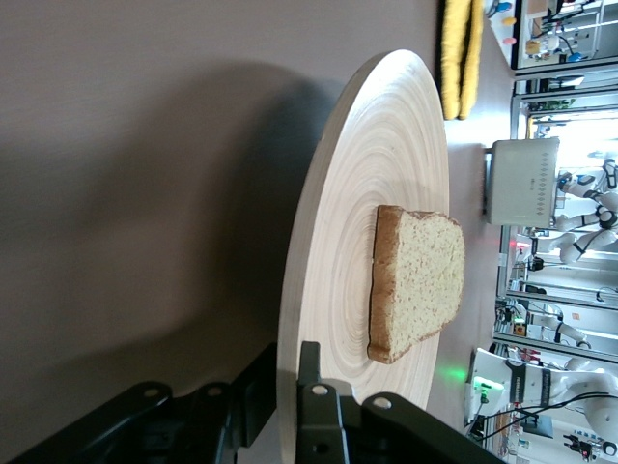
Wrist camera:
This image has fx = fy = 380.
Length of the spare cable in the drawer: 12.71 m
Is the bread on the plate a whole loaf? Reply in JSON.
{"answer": "no"}

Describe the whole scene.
The view is turned on its side, with a black gripper at the edge holding a round, pale wooden plate that carries a slice of bread. A brown tabletop with a dark shadow fills much of the view, and something yellow and a light grey box are also on it. White robot arms and metal frames can be seen in the background.

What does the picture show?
A black gripper is holding a round wooden plate with a slice of bread on it, above a table in a room with robot arms.

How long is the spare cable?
12.71 m

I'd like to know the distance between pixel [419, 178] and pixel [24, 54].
Close to 25.0 centimeters.

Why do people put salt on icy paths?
Salt lowers the freezing point of water, which helps the ice melt.

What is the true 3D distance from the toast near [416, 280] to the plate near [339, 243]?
Roughly 10.2 centimeters in a straight line.

